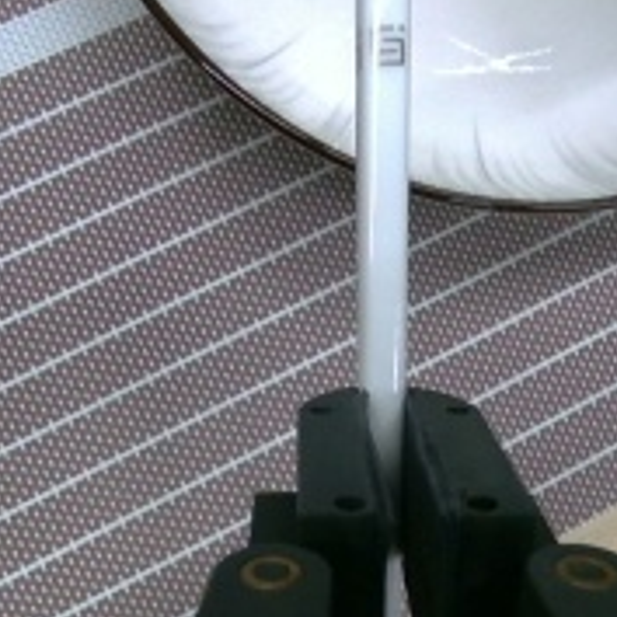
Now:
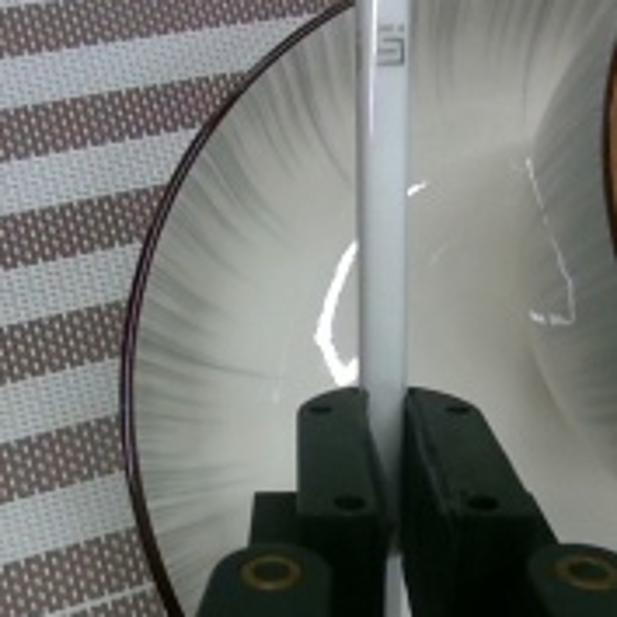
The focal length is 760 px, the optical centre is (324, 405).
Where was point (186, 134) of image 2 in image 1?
out of view
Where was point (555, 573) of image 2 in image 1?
on the gripper
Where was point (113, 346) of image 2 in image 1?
out of view
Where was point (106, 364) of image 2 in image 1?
out of view
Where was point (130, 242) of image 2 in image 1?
out of view
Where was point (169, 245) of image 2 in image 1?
out of view
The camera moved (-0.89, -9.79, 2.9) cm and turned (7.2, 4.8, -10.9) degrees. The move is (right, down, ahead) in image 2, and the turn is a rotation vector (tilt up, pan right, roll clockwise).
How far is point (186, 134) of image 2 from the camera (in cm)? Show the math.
In image 1: out of view, so can't triangulate
Estimated depth ≈ 16.4 cm
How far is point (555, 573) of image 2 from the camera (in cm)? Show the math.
In image 1: it moves with the camera, so can't triangulate
Estimated depth ≈ 7.1 cm
